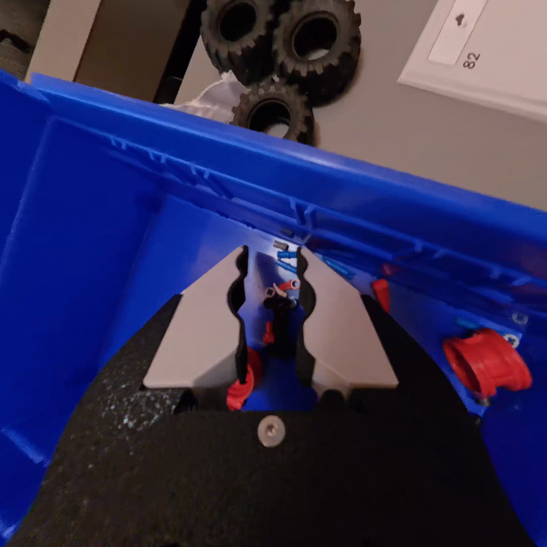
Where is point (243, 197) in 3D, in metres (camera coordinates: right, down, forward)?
(-0.014, -0.036, 0.110)

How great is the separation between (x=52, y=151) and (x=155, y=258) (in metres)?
0.087

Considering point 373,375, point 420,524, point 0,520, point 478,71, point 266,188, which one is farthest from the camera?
point 478,71

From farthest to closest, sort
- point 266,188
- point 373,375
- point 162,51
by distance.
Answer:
1. point 162,51
2. point 266,188
3. point 373,375

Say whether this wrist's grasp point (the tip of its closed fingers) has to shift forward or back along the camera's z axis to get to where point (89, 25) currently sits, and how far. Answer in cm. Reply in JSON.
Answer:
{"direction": "forward", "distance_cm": 6.0}

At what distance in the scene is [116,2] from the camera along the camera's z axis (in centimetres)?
20.6

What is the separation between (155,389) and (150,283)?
147 millimetres

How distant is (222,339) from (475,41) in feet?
0.731

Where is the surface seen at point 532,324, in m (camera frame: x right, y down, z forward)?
(0.136, 0.027, 0.121)

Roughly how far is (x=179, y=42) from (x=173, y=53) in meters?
0.011

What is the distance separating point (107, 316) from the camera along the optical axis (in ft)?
0.623

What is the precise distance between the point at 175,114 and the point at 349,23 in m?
0.137

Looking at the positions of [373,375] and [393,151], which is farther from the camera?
[393,151]

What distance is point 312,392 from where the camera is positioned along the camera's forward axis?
155 mm

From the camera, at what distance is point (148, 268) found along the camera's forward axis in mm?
190

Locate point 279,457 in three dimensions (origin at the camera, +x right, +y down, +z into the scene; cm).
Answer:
(0.1, 3.7, 4.6)

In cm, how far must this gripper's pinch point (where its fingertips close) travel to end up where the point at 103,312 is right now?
14.9

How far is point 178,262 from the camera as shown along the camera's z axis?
0.603ft

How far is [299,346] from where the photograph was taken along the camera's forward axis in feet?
0.246

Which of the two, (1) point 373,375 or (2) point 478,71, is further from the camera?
(2) point 478,71

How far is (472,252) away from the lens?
68 millimetres

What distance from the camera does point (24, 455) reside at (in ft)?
0.473

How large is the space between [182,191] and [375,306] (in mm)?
137

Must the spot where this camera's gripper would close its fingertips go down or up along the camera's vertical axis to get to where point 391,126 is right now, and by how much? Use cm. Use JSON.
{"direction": "up", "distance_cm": 8.2}

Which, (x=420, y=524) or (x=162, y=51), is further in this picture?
(x=162, y=51)

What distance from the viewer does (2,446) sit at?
14.4 cm

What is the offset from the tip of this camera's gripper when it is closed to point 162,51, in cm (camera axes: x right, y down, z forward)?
(-9.4, -17.3, 4.1)
